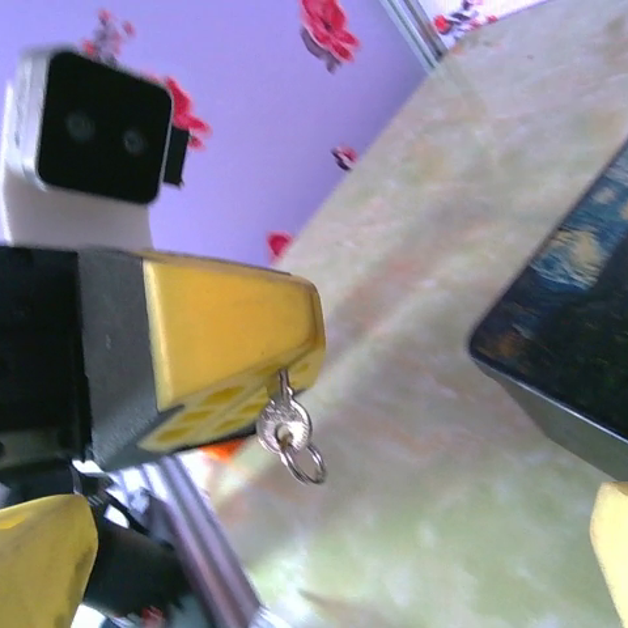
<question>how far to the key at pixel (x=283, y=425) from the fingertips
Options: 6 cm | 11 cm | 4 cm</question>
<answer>4 cm</answer>
